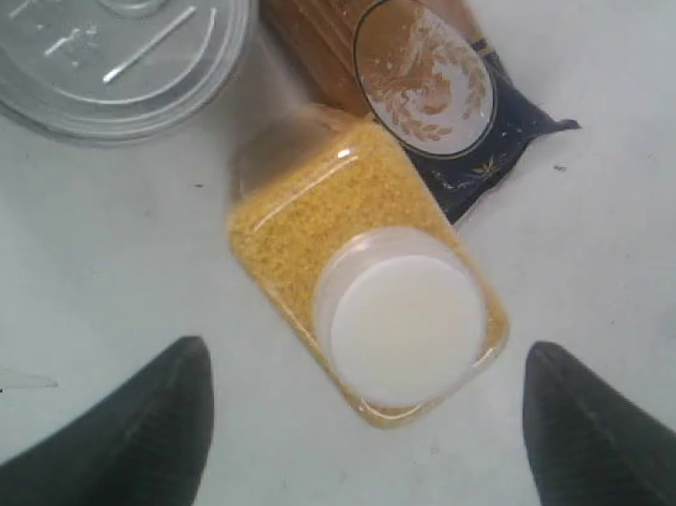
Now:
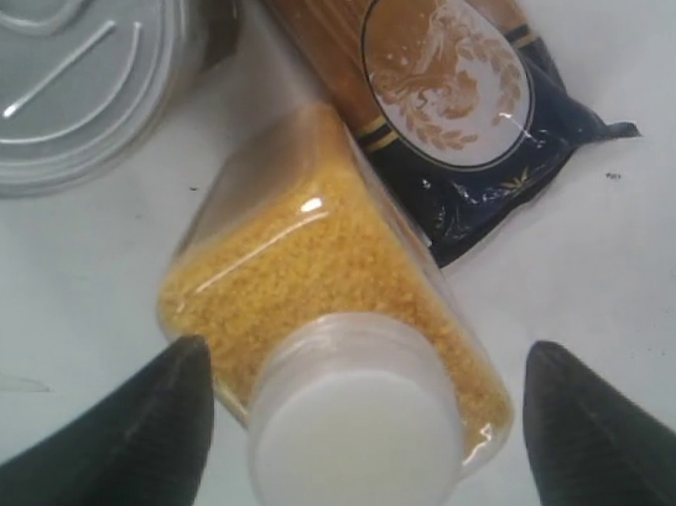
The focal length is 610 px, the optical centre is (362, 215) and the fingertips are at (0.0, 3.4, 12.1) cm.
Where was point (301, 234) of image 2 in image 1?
[343, 174]
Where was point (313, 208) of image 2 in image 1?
[350, 153]
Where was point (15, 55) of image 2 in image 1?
[114, 32]
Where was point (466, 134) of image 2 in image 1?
[442, 127]
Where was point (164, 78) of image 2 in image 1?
[235, 54]
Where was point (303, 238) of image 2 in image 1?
[345, 177]
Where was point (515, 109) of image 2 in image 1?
[482, 105]
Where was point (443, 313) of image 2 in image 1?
[454, 238]
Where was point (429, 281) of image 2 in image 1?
[439, 216]
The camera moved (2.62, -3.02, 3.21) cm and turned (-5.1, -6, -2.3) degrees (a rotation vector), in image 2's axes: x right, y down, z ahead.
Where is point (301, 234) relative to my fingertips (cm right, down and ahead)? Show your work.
Same point in image 1: (343, 174)
Lens distortion: small
Corrected for the turn = (343, 174) rotated by (5.1, 6, 2.3) degrees = (410, 119)
Shift in y = 119 - 234 = -115 px
Pixels from centre = 119 - 215 = -96 px
Depth = (focal length * move down - pixels from centre * move ahead) / shift = (610 * (-3.02) - (-96) * 3.21) / (-115) = (-1842.2 - (-308.16)) / (-115) = -1534.04 / (-115) = 13.3 cm
Right of the camera = (x - centre x) * depth / focal length = (301 - 362) * 13.3 / 610 = -1.3 cm
Down from the camera = (y - centre y) * depth / focal length = (234 - 215) * 13.3 / 610 = 0.4 cm
From the fingertips = (right, down, depth) - fingertips = (-1.3, 0.4, 13.3) - (0.0, 3.4, 12.1) = (-1.3, -3.0, 1.2) cm
If I closed now, would that point be between the fingertips? no
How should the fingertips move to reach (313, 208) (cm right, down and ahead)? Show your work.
Same point in image 1: (350, 153)
Lens distortion: small
Corrected for the turn = (350, 153) rotated by (5.1, 6, 2.3) degrees = (418, 98)
Shift in y = 98 - 208 = -110 px
Pixels from centre = 98 - 215 = -117 px
Depth = (focal length * move down - pixels from centre * move ahead) / shift = (610 * (-3.02) - (-117) * 3.21) / (-110) = (-1842.2 - (-375.57)) / (-110) = -1466.63 / (-110) = 13.3 cm
Right of the camera = (x - centre x) * depth / focal length = (313 - 362) * 13.3 / 610 = -1.1 cm
Down from the camera = (y - centre y) * depth / focal length = (208 - 215) * 13.3 / 610 = -0.2 cm
From the fingertips = (right, down, depth) - fingertips = (-1.1, -0.2, 13.3) - (0.0, 3.4, 12.1) = (-1.1, -3.6, 1.2) cm
If I closed now, would that point be between the fingertips? no
